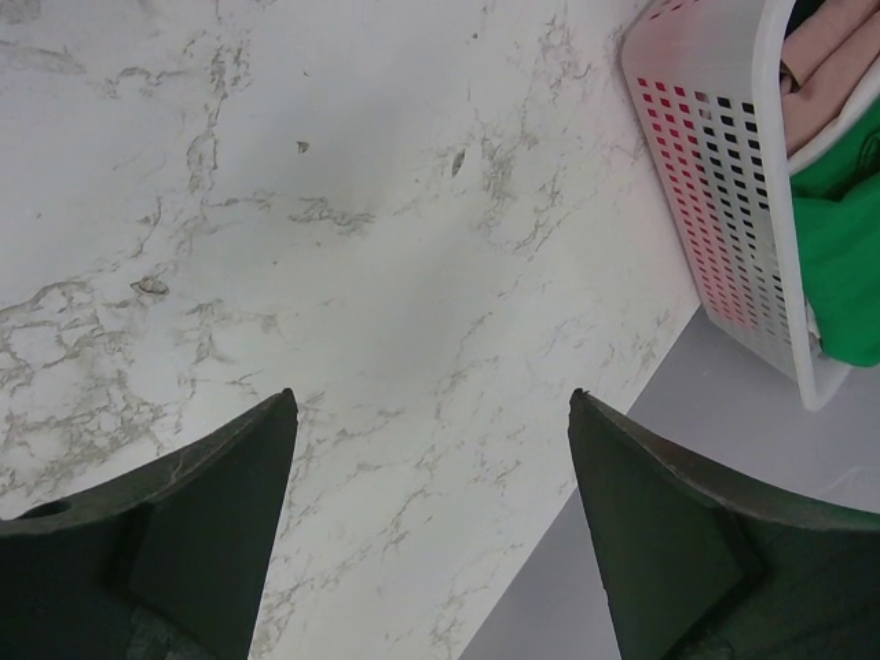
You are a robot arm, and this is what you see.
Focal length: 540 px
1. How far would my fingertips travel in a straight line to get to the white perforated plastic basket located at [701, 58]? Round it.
21 cm
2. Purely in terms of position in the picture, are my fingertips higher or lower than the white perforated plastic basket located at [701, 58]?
lower
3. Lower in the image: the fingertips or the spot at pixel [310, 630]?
the spot at pixel [310, 630]
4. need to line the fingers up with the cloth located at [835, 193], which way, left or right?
right
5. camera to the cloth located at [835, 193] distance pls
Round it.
27 cm
